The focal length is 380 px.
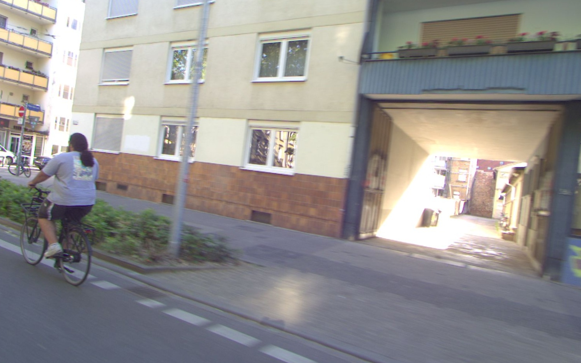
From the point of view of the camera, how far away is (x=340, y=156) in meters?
11.0

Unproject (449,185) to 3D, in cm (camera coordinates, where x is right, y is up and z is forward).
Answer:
(2539, -56, 6334)

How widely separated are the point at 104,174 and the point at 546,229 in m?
9.40

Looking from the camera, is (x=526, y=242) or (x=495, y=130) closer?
(x=495, y=130)

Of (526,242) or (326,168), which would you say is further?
(526,242)

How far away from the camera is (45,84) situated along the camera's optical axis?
30632mm

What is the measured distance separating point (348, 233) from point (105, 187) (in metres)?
7.26

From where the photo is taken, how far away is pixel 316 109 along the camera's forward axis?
11446 mm

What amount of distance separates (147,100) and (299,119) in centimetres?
673

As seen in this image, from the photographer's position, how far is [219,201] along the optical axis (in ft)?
42.1

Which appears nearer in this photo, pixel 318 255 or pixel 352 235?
pixel 318 255

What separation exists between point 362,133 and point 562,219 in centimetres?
484

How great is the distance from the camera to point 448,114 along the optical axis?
11.2 meters

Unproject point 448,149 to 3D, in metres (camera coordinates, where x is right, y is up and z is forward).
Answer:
(7.20, 1.41, 18.07)

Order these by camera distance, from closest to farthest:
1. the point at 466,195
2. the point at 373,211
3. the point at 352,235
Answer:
the point at 352,235, the point at 373,211, the point at 466,195

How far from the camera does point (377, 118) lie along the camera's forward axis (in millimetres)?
11161

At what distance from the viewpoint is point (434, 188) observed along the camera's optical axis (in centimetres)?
5682

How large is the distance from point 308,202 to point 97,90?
1104cm

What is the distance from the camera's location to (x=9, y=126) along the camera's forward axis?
3035cm

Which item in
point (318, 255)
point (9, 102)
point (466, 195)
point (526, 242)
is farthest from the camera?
point (466, 195)

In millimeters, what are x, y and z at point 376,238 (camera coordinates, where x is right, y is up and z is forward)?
(2719, -1742, 12473)

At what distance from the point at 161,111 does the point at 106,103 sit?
3.34 m

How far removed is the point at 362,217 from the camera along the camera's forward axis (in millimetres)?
10848
